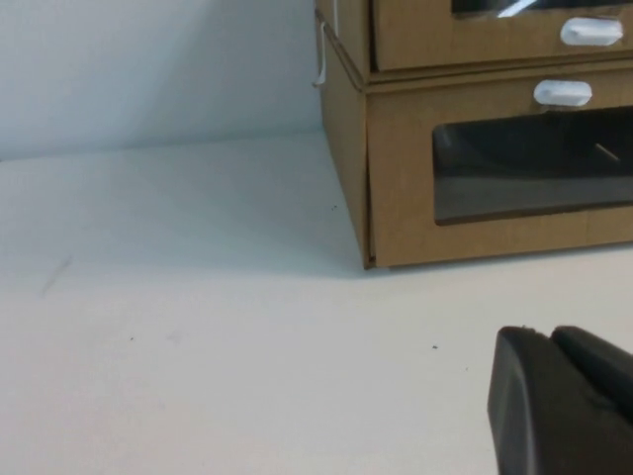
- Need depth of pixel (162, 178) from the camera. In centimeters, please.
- 64.5 cm
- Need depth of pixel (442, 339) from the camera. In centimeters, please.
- 38.5 cm
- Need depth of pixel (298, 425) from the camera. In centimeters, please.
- 33.4 cm
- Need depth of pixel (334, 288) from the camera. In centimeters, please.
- 44.4 cm
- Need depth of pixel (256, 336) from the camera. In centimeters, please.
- 40.2 cm
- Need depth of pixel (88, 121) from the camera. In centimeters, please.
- 72.1 cm
